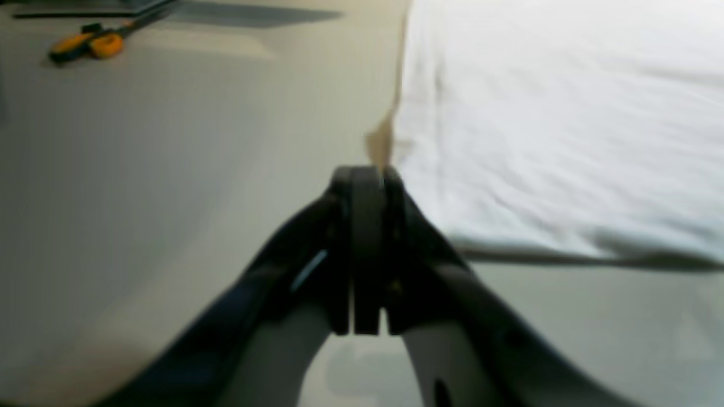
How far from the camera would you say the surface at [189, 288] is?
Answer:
around 0.201 m
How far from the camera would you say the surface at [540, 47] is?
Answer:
around 0.362 m
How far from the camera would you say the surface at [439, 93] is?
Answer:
around 0.315 m
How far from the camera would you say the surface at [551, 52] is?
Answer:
around 0.353 m
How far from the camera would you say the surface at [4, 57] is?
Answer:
around 0.520 m
